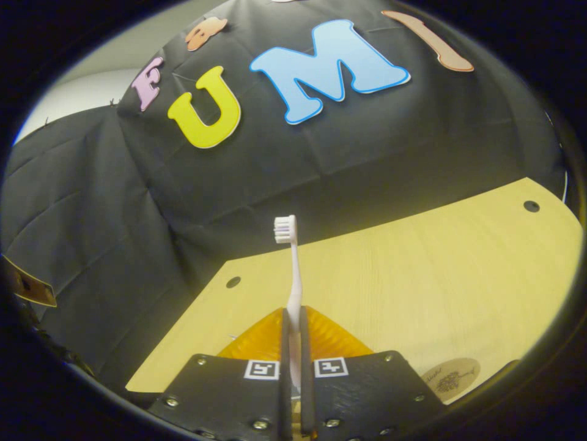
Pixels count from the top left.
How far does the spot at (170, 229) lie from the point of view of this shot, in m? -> approximately 0.870 meters
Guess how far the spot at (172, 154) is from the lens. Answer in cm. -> approximately 65.1 centimeters
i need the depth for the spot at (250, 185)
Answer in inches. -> approximately 24.4 inches
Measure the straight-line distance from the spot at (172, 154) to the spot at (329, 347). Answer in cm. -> approximately 85.7 centimeters
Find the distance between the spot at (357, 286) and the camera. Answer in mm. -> approximately 343 millimeters
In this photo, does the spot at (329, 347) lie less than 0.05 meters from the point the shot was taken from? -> nope
